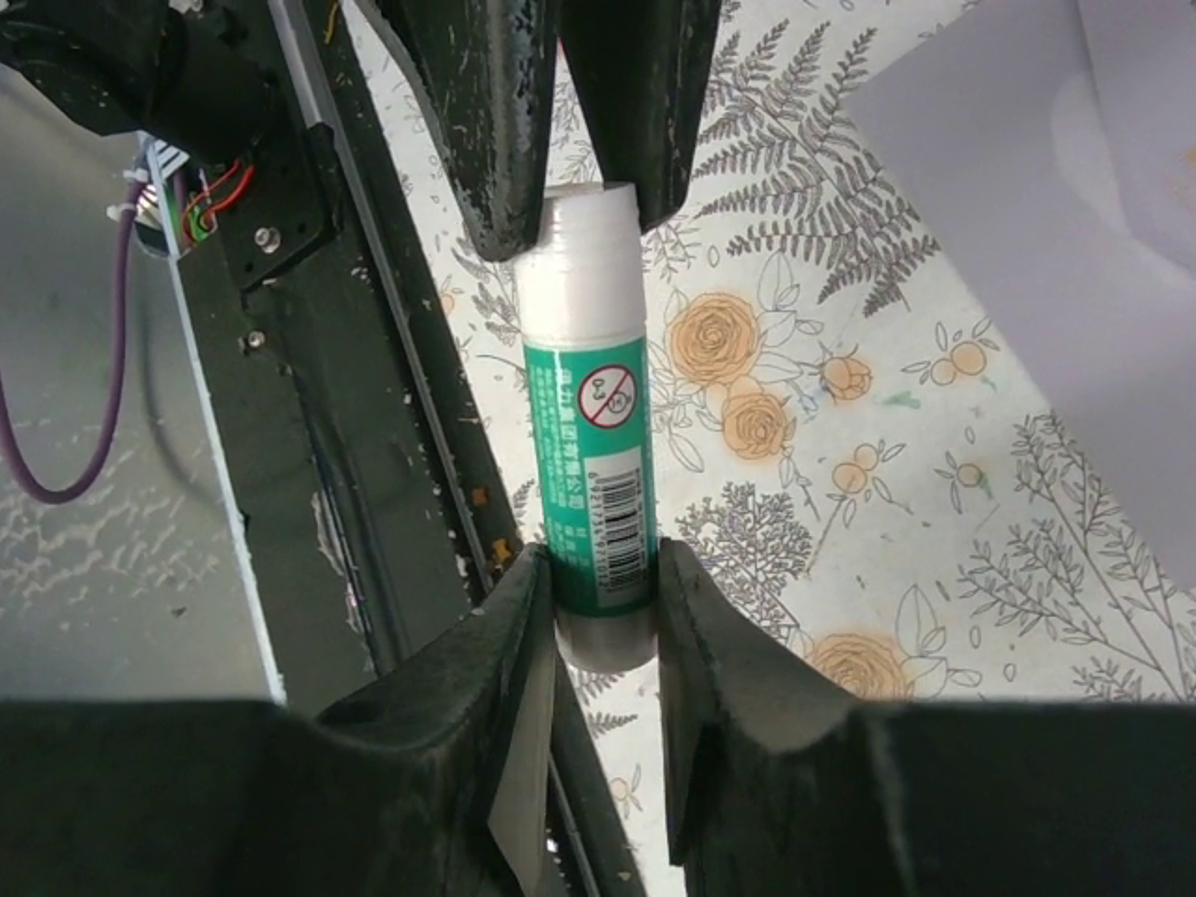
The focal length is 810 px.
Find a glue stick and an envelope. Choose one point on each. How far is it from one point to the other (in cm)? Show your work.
Glue stick: pixel (578, 271), depth ~ 11.6 cm
Envelope: pixel (1167, 242), depth ~ 27.3 cm
Offset across the image ~ 20.0 cm
Depth offset = 27.3 - 11.6 = 15.7 cm
Distance = sqrt(offset across the image**2 + depth offset**2) = sqrt(20.0**2 + 15.7**2) = 25.4 cm
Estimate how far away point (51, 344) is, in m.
0.518
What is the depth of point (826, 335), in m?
0.317
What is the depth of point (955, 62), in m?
0.310
